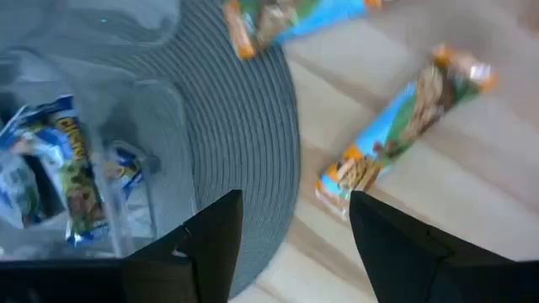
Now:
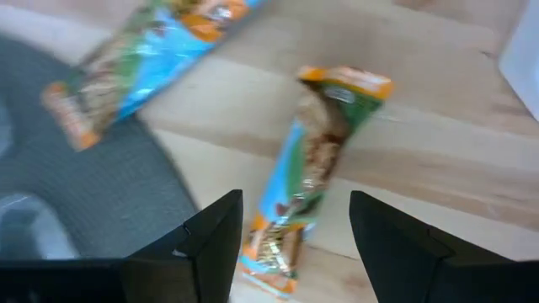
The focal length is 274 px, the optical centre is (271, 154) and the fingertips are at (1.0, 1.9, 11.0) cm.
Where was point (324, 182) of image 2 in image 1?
[418, 135]
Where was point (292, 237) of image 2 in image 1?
[371, 173]
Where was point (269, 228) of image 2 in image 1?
[360, 160]
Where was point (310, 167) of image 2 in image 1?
[414, 120]
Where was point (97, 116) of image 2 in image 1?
[261, 34]
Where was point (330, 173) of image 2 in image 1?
[425, 130]
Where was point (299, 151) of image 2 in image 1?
[410, 106]
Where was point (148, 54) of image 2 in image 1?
[325, 0]
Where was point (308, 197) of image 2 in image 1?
[401, 144]
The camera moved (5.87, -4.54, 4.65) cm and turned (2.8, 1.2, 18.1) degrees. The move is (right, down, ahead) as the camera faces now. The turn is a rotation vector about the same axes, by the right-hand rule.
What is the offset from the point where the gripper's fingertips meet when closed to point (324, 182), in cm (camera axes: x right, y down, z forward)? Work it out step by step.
Match in image 1: (418, 135)
Lens distortion: small
Corrected for the turn = (418, 135) rotated by (-2.8, -1.2, -18.1) degrees = (399, 105)
Disparity in y = 105 − 182 = -77 px
Pixels from centre = 105 − 154 = -49 px
Depth = (focal length × move down − pixels from centre × move ahead) / disparity = (274 × (-4.54) − (-49) × 4.65) / (-77) = (-1243.96 − (-227.85)) / (-77) = -1016.11 / (-77) = 13.2 cm
Right of the camera = (x − centre x) × depth / focal length = (324 − 271) × 13.2 / 274 = 2.6 cm
Down from the camera = (y − centre y) × depth / focal length = (182 − 154) × 13.2 / 274 = 1.3 cm
From the fingertips = (right, down, depth) − fingertips = (2.6, 1.3, 13.2) − (1.0, 1.9, 11.0) = (1.6, -0.6, 2.2) cm
Is that point where the fingertips would close? no
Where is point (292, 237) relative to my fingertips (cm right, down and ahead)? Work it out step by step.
Match in image 1: (371, 173)
Lens distortion: small
Corrected for the turn = (371, 173) rotated by (-2.8, -1.2, -18.1) degrees = (368, 155)
Disparity in y = 155 − 237 = -82 px
Pixels from centre = 155 − 154 = 1 px
Depth = (focal length × move down − pixels from centre × move ahead) / disparity = (274 × (-4.54) − 1 × 4.65) / (-82) = (-1243.96 − 4.65) / (-82) = -1248.61 / (-82) = 15.2 cm
Right of the camera = (x − centre x) × depth / focal length = (292 − 271) × 15.2 / 274 = 1.2 cm
Down from the camera = (y − centre y) × depth / focal length = (237 − 154) × 15.2 / 274 = 4.6 cm
From the fingertips = (right, down, depth) − fingertips = (1.2, 4.6, 15.2) − (1.0, 1.9, 11.0) = (0.2, 2.7, 4.2) cm
Is that point where the fingertips would close? no
